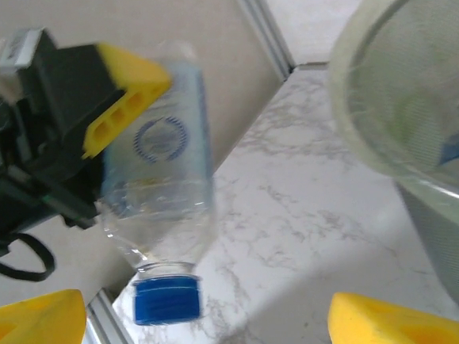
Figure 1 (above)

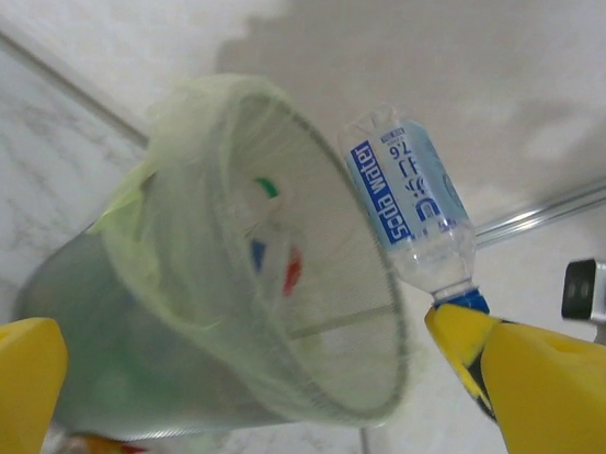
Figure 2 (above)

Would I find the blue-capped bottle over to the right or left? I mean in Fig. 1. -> Left
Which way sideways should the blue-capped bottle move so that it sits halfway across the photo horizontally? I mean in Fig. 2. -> Left
